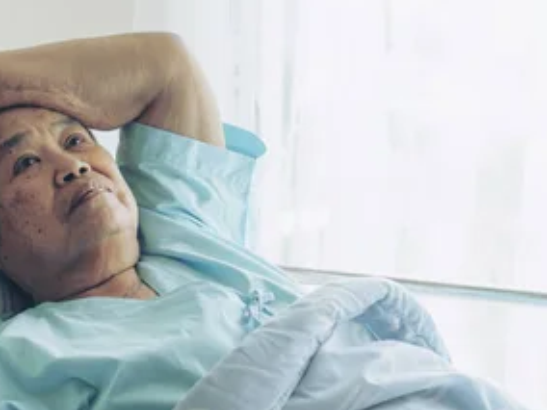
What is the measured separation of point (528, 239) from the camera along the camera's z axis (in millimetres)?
2180

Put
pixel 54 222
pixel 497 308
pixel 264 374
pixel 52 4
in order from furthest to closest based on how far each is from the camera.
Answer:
pixel 52 4 → pixel 497 308 → pixel 54 222 → pixel 264 374

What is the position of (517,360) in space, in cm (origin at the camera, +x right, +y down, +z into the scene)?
(43, 28, 223)

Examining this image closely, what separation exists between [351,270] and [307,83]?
14.5 inches

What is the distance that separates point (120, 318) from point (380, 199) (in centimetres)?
95

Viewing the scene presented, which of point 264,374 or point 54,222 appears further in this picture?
point 54,222

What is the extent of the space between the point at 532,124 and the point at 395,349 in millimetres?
883

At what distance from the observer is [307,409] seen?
125 cm

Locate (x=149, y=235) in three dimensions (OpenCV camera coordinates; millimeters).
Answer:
(-162, 40, 1637)

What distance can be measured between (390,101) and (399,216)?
21 cm

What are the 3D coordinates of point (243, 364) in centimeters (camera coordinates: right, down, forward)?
(-3, 16, 123)

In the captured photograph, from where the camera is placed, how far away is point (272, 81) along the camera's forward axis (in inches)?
95.4

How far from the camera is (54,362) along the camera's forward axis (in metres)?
1.33

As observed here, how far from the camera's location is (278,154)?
7.95 feet

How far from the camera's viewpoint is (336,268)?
2.40 m

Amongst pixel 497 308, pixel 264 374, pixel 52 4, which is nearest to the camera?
pixel 264 374

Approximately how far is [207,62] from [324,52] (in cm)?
24

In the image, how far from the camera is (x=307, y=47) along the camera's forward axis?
2379mm

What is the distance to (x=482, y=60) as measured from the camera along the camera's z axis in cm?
220

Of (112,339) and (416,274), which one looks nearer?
(112,339)

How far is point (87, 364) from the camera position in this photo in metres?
1.34

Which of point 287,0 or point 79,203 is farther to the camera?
point 287,0

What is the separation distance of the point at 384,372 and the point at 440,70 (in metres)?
1.03
